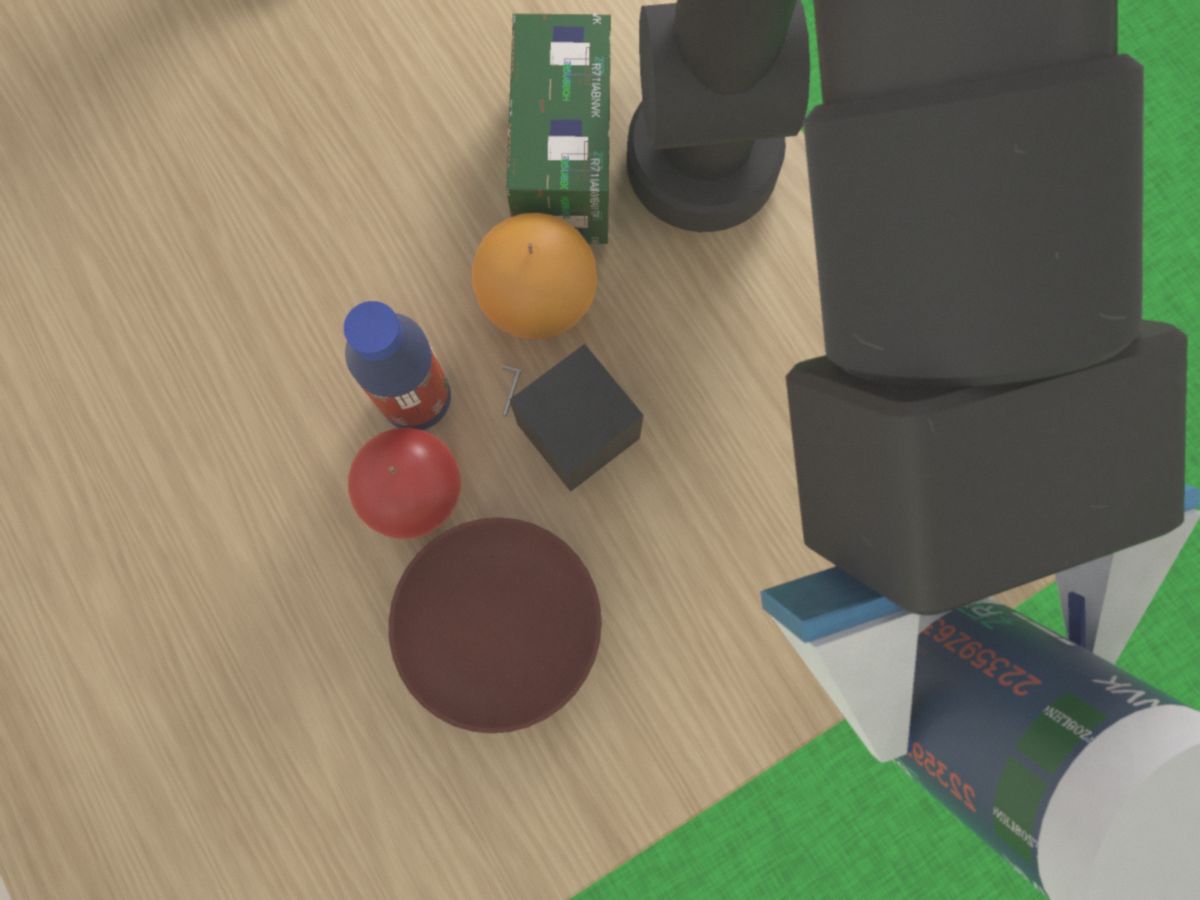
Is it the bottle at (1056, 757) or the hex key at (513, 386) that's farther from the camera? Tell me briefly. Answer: The hex key sits farther back.
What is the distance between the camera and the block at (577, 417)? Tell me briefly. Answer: Its depth is about 23.7 inches.
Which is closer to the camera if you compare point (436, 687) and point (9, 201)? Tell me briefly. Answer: Looks like point (436, 687).
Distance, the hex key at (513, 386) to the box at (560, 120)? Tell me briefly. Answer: Approximately 6.8 inches.
